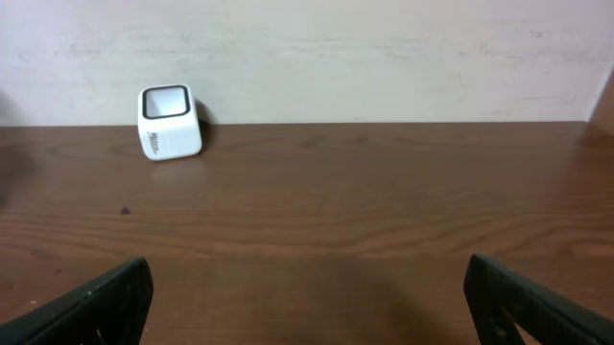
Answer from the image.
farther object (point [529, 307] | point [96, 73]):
Point [96, 73]
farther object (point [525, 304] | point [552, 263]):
Point [552, 263]
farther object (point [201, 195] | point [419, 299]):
Point [201, 195]
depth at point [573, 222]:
0.36 m
